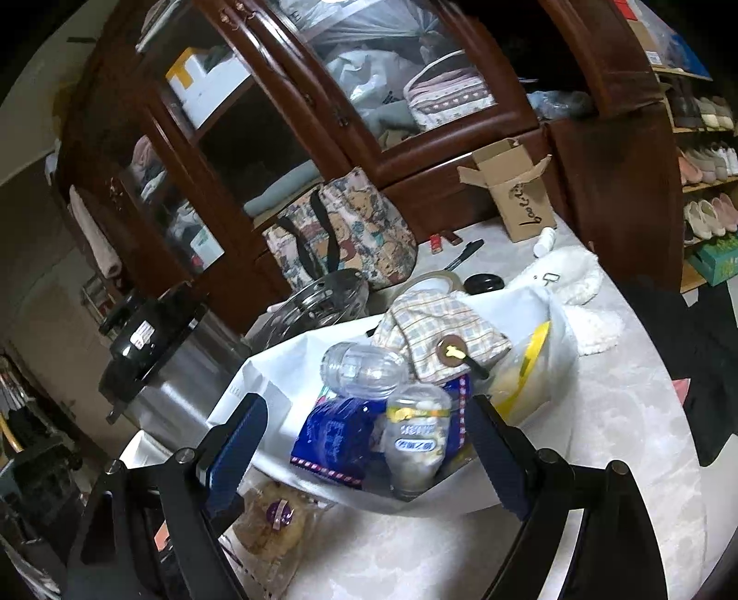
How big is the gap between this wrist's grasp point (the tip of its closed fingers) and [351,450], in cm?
6.7

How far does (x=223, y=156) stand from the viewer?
579 mm

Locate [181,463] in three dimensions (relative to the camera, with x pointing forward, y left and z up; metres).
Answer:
(0.062, 0.053, -0.041)

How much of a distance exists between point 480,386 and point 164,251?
110.2 centimetres

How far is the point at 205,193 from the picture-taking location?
0.640 metres

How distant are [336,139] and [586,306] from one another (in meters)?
0.530

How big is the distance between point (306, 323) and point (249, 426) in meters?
0.414

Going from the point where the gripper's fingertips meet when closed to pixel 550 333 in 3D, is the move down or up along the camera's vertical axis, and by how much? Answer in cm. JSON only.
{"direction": "up", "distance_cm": 2.8}

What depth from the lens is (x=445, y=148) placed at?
1.520ft

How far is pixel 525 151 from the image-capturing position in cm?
30.5

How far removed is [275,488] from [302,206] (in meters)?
0.467

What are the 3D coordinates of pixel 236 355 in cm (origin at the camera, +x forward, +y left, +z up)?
(38.9, 18.9, -5.0)

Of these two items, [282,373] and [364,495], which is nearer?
[364,495]

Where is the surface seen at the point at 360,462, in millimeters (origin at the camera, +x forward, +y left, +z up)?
(172, 2, -94)

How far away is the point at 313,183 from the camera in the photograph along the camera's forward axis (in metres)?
0.615

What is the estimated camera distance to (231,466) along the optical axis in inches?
2.88

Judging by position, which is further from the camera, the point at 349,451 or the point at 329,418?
the point at 329,418

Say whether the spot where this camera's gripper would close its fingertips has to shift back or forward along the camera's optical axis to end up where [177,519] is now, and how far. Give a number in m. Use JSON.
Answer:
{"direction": "back", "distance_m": 0.087}

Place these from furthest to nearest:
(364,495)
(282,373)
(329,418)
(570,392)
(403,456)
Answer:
(282,373)
(329,418)
(403,456)
(364,495)
(570,392)

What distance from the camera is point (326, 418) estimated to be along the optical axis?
0.196 m

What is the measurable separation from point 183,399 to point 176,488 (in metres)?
0.329

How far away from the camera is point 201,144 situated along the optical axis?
1.817ft

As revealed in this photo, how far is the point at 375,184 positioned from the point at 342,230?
0.146 metres

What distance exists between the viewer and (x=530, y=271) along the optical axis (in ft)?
1.002

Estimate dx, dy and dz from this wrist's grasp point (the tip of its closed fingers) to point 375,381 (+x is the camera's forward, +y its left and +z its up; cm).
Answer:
(6.6, -0.7, -0.5)

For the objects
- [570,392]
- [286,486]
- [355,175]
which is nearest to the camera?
[570,392]

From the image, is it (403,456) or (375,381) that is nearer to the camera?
(403,456)
